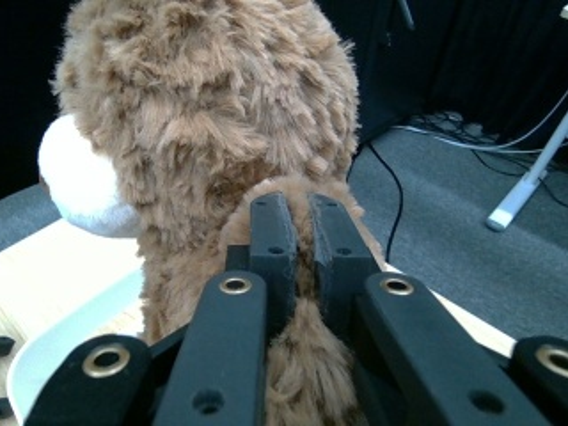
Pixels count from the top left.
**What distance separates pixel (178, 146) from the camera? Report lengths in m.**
0.10 metres

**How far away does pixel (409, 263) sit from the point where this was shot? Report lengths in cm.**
131 centimetres

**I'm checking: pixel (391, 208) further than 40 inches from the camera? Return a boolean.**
true

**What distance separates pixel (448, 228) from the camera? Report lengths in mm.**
1438 millimetres

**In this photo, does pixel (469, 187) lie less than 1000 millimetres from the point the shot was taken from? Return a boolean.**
false

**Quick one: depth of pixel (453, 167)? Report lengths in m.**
1.70 metres

